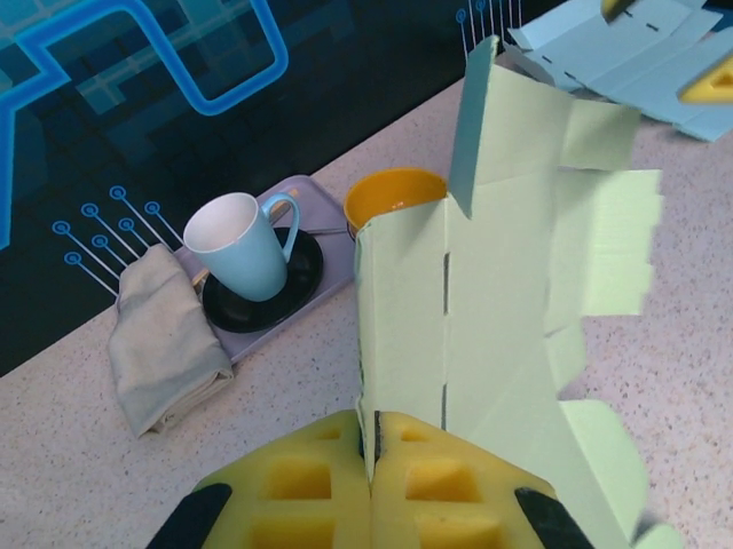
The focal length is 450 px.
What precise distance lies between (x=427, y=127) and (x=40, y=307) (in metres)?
0.558

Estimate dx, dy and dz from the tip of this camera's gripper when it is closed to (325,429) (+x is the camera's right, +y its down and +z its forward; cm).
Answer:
(-0.9, -0.6, -1.2)

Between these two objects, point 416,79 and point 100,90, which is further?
point 416,79

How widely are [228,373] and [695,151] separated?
54.2cm

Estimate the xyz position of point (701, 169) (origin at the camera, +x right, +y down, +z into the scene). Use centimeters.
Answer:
(34.7, -10.8, 45.6)

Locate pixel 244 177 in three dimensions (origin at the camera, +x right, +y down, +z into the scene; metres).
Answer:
(-0.164, -0.129, 0.599)

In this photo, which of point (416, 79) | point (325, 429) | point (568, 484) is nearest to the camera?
point (325, 429)

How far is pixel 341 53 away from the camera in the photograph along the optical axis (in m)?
0.573

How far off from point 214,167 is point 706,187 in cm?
55.2

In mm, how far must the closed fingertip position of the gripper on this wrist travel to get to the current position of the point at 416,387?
37

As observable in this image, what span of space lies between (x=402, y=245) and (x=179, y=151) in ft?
1.655

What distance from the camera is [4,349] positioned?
551 mm

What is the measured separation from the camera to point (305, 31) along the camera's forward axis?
21.04 inches

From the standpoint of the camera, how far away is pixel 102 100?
463 mm

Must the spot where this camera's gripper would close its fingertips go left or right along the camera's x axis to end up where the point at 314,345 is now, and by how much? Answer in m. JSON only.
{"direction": "left", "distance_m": 0.055}

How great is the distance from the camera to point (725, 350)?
1.135ft

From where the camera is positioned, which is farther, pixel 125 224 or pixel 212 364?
pixel 125 224

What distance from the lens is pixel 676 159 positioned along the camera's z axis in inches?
18.67

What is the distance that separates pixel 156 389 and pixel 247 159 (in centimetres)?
30.8

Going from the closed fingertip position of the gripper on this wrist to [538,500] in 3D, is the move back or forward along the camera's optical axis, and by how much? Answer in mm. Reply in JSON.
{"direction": "back", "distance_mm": 34}

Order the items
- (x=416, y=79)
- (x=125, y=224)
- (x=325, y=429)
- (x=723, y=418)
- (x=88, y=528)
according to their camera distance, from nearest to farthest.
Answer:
1. (x=325, y=429)
2. (x=723, y=418)
3. (x=88, y=528)
4. (x=125, y=224)
5. (x=416, y=79)

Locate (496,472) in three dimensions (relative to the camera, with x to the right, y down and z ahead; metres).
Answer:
(0.019, 0.030, 0.066)

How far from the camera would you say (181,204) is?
0.571 meters

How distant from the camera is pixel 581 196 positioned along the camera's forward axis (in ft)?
0.855

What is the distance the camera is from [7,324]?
537 mm

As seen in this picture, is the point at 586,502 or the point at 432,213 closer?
the point at 432,213

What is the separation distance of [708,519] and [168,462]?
1.426 feet
